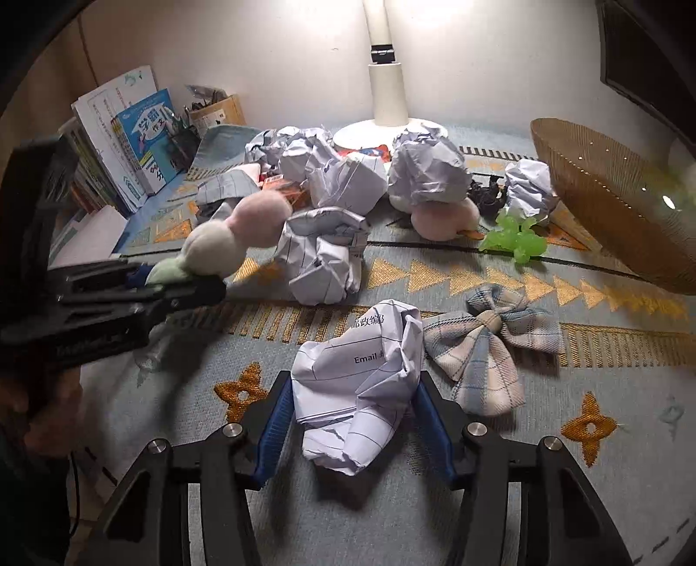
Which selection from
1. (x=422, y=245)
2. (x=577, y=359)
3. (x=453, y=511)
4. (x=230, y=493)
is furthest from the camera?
(x=422, y=245)

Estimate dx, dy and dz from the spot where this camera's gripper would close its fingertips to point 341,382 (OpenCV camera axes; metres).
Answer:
(-0.005, -0.007, -0.023)

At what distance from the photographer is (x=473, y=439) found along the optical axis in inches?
2.67

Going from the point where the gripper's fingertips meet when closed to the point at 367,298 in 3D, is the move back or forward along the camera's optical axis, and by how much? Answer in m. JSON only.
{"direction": "forward", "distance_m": 0.037}

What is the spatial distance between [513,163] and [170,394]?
419 millimetres

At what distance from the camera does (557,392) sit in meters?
0.109

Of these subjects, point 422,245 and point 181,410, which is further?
point 422,245

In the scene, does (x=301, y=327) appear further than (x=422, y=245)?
No

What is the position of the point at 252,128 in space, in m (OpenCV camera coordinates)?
(-0.176, -0.323, 0.379)

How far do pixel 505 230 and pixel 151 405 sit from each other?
282 mm

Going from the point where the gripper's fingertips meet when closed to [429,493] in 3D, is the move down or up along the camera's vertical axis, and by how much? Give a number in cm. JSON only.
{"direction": "down", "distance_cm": 4.7}

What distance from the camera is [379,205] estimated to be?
22.3cm

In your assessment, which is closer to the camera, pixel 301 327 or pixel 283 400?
pixel 283 400

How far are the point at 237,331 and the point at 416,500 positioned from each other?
14.6 cm

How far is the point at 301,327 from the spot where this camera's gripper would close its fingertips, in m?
0.051

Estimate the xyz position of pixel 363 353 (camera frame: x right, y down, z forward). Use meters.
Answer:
(0.005, 0.017, 0.103)

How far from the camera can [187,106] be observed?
36.3 cm

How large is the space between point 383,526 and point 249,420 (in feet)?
0.256

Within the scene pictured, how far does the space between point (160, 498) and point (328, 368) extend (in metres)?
0.079

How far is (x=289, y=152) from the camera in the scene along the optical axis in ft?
0.663

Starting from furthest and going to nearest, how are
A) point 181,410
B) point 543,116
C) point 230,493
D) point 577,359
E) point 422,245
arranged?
1. point 543,116
2. point 422,245
3. point 181,410
4. point 577,359
5. point 230,493

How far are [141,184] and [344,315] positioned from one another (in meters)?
0.533

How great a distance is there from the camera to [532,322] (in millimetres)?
120

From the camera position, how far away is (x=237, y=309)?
179mm

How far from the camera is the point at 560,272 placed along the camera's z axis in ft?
0.501

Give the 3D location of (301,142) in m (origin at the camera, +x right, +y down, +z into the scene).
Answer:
(-0.044, -0.148, 0.204)

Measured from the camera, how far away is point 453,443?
0.069 meters
